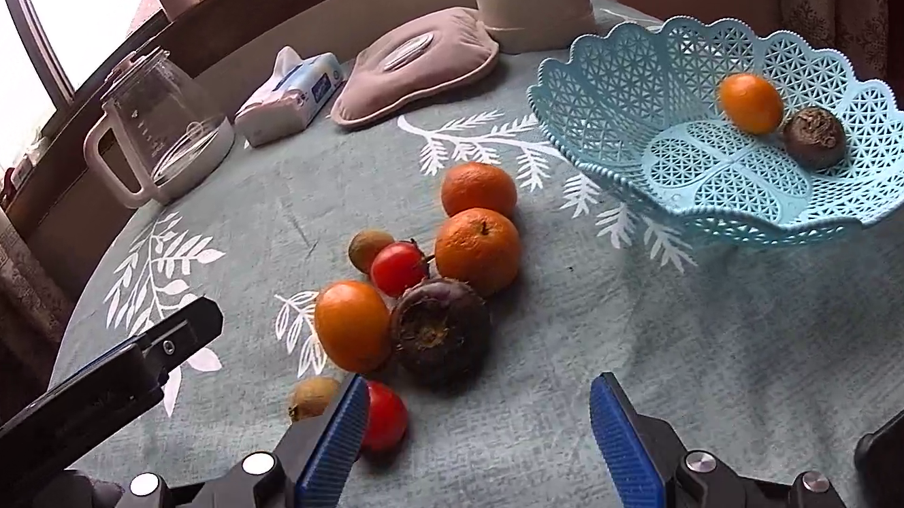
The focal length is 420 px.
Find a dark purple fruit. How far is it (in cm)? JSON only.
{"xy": [440, 324], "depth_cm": 16.5}
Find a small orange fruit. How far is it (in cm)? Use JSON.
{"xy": [478, 248], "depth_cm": 17.7}
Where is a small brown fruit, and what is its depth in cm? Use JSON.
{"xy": [312, 395], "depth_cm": 16.0}
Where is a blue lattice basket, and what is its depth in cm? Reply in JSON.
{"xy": [630, 110], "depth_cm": 24.1}
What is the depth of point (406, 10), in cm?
56.3
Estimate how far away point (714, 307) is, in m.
0.154
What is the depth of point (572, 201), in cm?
22.0
